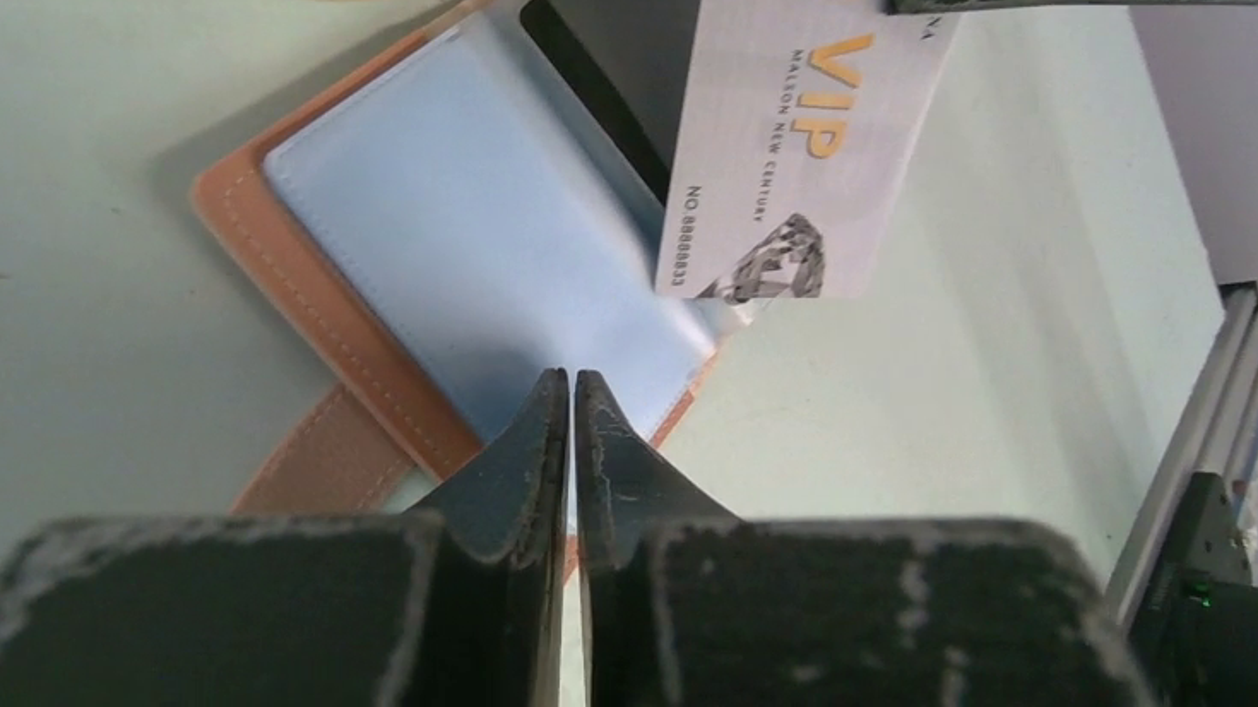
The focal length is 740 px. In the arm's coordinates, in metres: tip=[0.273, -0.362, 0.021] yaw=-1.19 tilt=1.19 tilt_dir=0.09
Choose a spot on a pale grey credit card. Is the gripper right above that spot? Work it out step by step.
Pale grey credit card: at (813, 69)
Going straight down, the gripper lands at: (538, 391)
Error right in the picture ≈ 0.030 m
Error up in the picture ≈ 0.062 m
Picture right, in the arm's axes = (cos(yaw), sin(yaw)) = (cos(-1.19), sin(-1.19)) = (0.372, -0.928)
Picture up, in the arm's axes = (-sin(yaw), cos(yaw)) = (0.928, 0.372)
Move = error right * picture right + error up * picture up = 0.030 * (0.372, -0.928) + 0.062 * (0.928, 0.372) = (0.069, -0.005) m
Target = tip + move = (0.273, -0.362) + (0.069, -0.005) = (0.342, -0.367) m
Length of the move = sqrt(0.069^2 + (-0.005)^2) = 0.069 m
Lined up (within 0.02 m)? 0.069 >= 0.02, so no
